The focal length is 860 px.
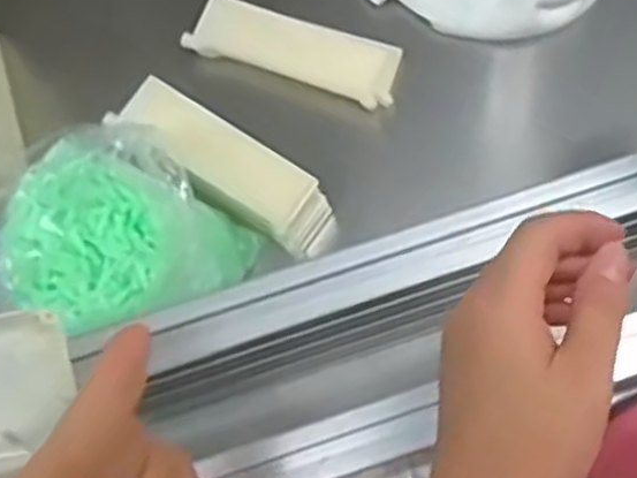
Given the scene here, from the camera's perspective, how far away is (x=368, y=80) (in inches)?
22.30

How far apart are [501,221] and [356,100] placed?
0.603ft

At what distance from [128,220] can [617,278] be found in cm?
29.9

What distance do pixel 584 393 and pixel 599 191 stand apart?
175 mm

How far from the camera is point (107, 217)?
0.501m

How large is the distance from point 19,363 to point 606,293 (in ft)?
0.666

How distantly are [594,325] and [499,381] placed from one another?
0.121 feet

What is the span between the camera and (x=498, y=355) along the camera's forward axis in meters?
0.274

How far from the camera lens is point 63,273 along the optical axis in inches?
19.08

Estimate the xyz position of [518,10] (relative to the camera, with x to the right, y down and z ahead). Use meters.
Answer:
(0.133, -0.150, 0.569)

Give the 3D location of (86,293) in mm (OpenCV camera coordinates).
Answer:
(-120, 30, 480)

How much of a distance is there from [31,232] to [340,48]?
0.223 metres

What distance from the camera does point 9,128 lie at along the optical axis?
568 millimetres

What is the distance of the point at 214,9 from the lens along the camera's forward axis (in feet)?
1.936

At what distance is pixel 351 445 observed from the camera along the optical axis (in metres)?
0.393

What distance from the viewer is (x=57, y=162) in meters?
0.491

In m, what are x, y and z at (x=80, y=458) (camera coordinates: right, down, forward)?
(-0.070, 0.067, 0.267)

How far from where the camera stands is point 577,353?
26.8 centimetres
